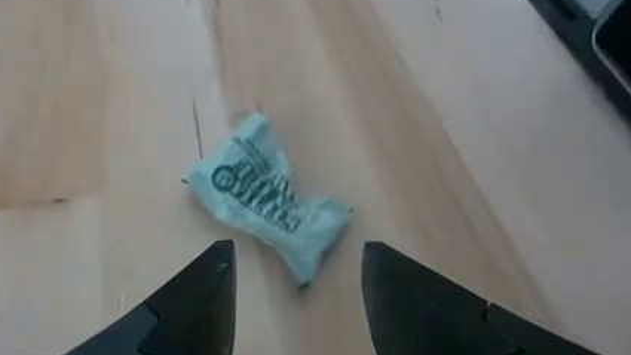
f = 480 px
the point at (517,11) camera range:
0.217m
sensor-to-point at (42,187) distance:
0.146m
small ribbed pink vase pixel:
Not found
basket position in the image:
No basket in view
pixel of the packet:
(270,198)
